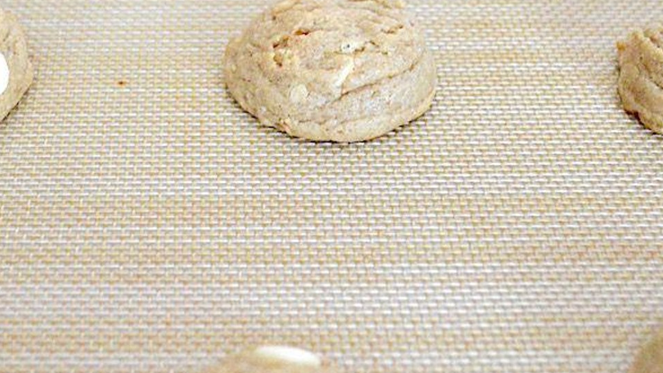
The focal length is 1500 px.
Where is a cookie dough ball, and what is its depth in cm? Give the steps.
Location: (332, 67)
Edge pixels: (223, 65), (435, 71)
Size in pixels = sqrt((435 - 223)**2 + (71 - 65)**2) = 212 px
Physical size ~ 4.5 cm
Distance = focal length * physical size / size in pixels = 1500 * 4.5 / 212 = 31.8 cm
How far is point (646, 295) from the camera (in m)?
0.295
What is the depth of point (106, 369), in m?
0.281
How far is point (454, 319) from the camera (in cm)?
29.1
